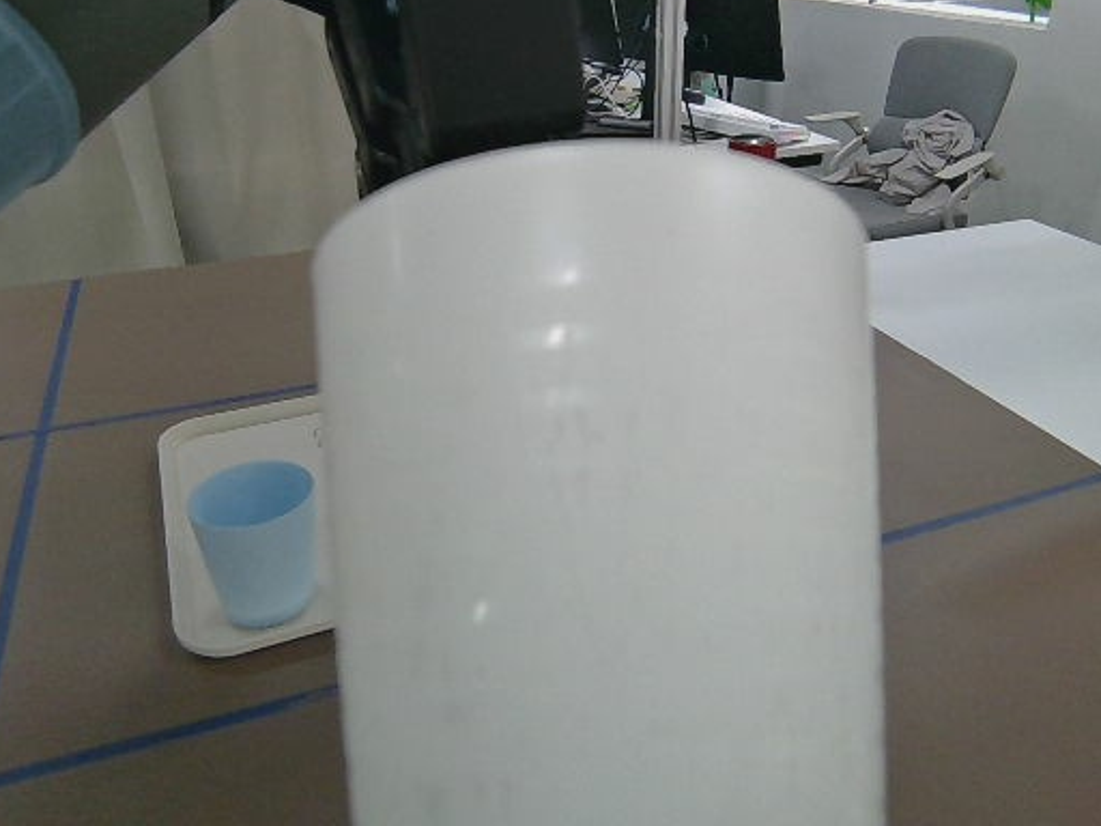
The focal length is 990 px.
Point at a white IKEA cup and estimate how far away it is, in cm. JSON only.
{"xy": [596, 347], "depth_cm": 12.2}
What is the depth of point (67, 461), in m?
0.813
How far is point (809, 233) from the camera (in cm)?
13.7
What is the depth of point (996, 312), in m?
1.353
